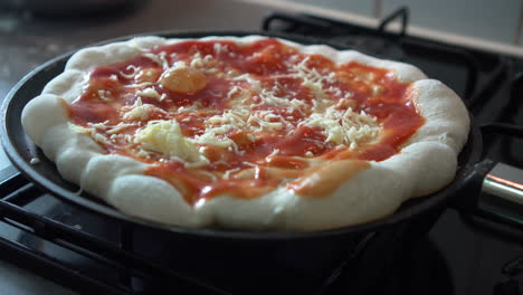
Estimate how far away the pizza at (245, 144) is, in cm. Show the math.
Edges: (22, 130), (470, 130)
True span ≈ 26.3 cm
Apparent span = 470 - 22 = 448 px
Focal length ≈ 810 px
Depth = focal length × true span / apparent span = 810 × 26.3 / 448 = 47.6 cm
